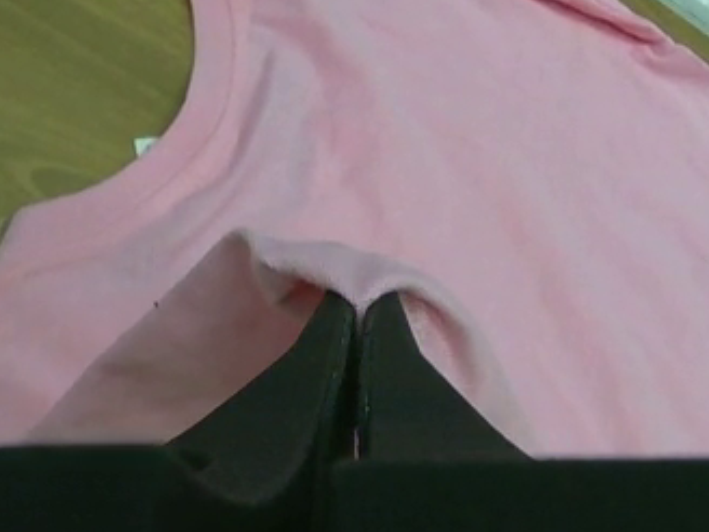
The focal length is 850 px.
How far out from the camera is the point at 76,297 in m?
0.314

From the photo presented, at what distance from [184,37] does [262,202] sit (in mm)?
86

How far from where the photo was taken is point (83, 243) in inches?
12.67

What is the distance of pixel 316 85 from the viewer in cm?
38.1

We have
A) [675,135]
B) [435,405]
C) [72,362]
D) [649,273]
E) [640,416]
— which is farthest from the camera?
[675,135]

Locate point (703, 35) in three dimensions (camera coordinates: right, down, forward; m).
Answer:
(0.222, -0.146, 0.517)

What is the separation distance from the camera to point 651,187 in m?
0.443

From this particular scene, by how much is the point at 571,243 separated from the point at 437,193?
0.075 metres

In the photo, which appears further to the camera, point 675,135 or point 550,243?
point 675,135

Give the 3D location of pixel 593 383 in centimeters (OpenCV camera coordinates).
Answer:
(10.8, 5.3, 38.2)

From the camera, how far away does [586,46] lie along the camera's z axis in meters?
0.463

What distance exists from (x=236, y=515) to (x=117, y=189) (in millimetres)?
305

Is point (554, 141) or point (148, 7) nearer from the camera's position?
point (148, 7)

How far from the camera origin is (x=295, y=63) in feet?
1.252

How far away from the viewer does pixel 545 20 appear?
457mm

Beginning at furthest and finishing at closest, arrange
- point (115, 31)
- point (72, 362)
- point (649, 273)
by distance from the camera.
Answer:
point (649, 273), point (115, 31), point (72, 362)

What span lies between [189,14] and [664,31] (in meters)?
0.296

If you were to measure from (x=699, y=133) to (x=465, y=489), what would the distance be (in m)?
0.491

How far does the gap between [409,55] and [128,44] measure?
133 millimetres

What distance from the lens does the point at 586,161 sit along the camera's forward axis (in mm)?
432

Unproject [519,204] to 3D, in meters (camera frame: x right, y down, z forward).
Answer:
(0.080, -0.030, 0.403)

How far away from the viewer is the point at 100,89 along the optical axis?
34.8 cm

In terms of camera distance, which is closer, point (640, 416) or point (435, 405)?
point (435, 405)
